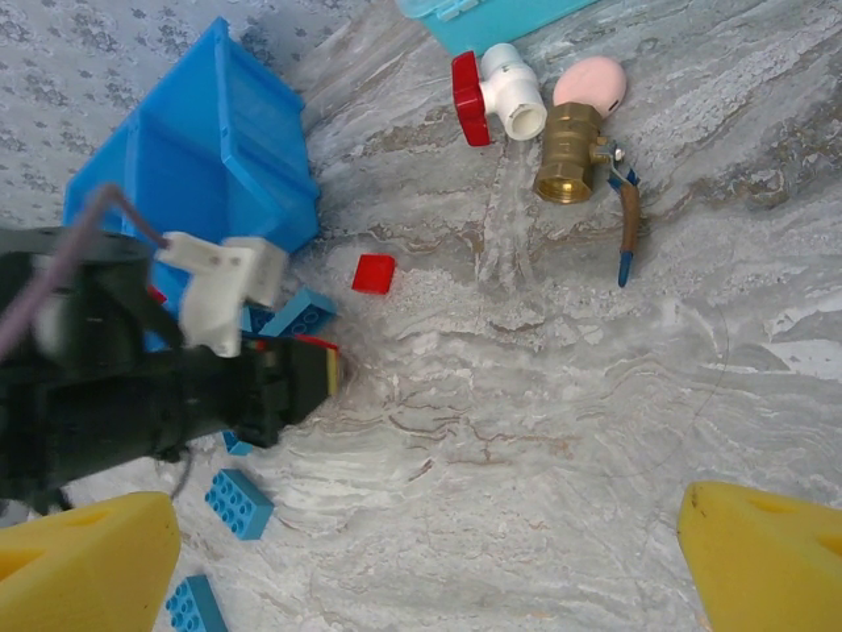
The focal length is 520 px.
Operator: Does the blue brick located at (244, 507) measure less than 2cm from side to side? Return a boolean.
Robot: false
Operator: Does the brass fitting measure less than 7cm from side to side? Return a boolean.
Robot: true
Operator: Which has the larger depth value, the brass fitting or the blue brick located at (244, 507)?
Robot: the blue brick
